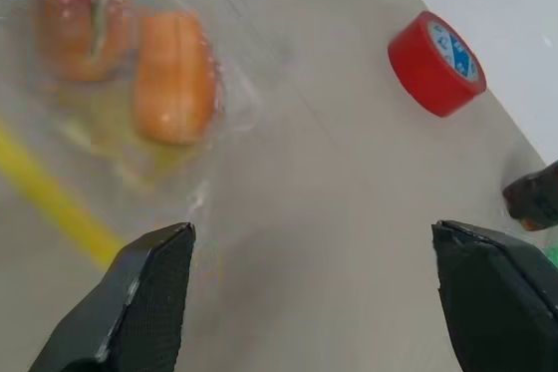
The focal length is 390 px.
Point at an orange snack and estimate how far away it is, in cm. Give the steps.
Pixel: (174, 88)
Endpoints: (171, 144), (180, 12)
Span in the image = √((180 − 171)² + (144 − 12)²) = 132 px
True span ≈ 6.9 cm
Distance = focal length × true span / span in the image = 390 × 6.9 / 132 = 20.4 cm
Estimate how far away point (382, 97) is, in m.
0.384
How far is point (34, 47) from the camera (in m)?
0.191
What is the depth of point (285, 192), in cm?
24.5
